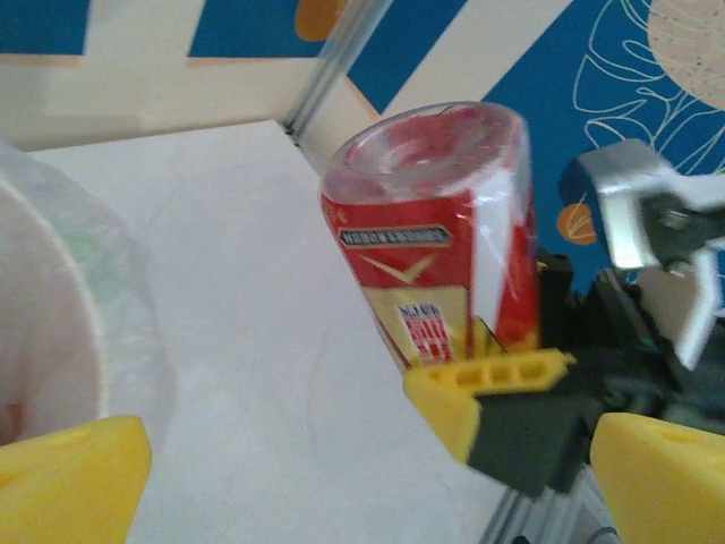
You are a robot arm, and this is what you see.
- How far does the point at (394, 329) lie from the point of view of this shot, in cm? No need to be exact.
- about 18 centimeters
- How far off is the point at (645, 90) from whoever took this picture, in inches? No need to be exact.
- about 21 inches
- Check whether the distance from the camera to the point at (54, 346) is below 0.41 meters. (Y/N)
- Y
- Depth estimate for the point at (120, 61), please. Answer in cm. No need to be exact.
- about 50 centimeters
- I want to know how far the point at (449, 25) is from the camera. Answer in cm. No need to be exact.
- about 64 centimeters
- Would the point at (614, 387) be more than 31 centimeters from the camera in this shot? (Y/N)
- N
